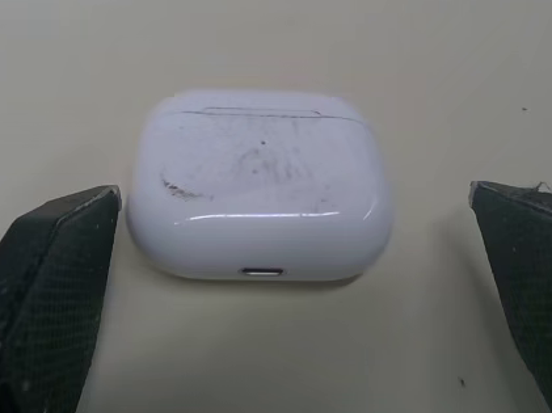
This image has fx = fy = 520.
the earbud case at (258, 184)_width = 1.9 in.
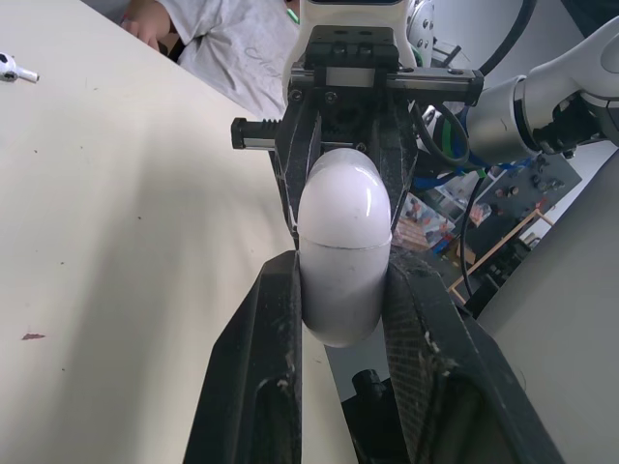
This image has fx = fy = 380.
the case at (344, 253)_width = 0.8 in.
